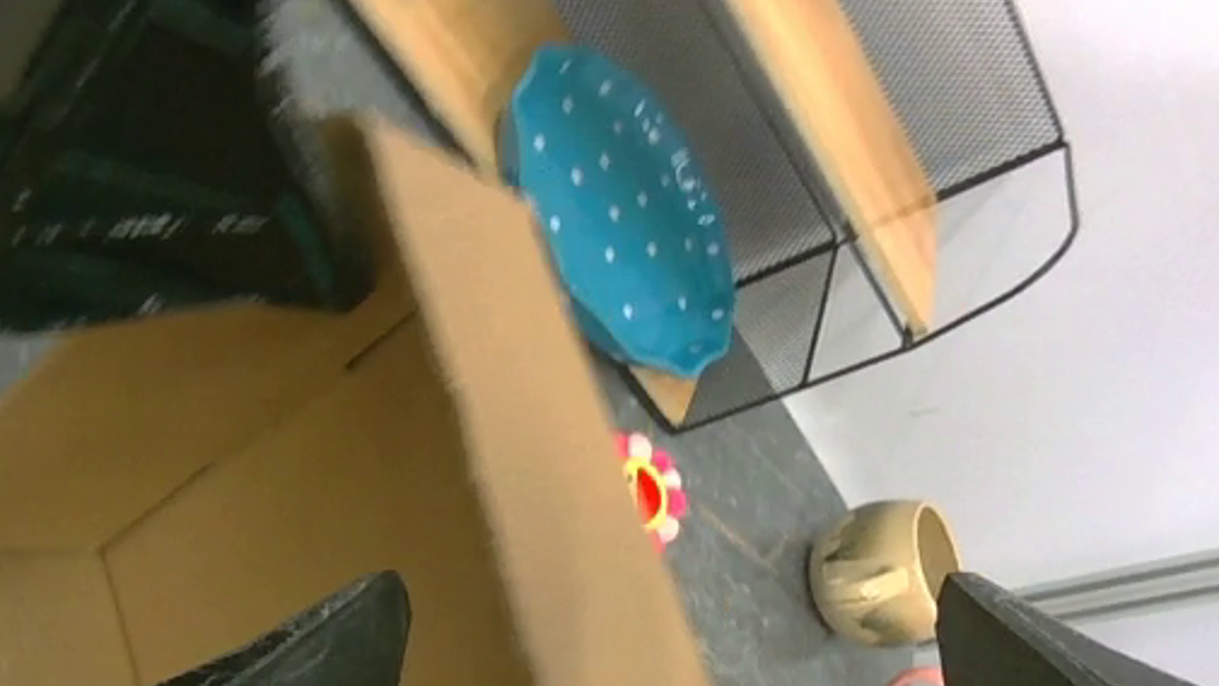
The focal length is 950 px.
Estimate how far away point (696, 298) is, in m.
0.589
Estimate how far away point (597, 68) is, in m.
0.550
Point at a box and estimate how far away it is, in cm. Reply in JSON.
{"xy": [189, 474], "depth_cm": 23.0}
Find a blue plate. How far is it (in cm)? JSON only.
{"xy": [607, 172], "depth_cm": 54.5}
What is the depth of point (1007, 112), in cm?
55.4
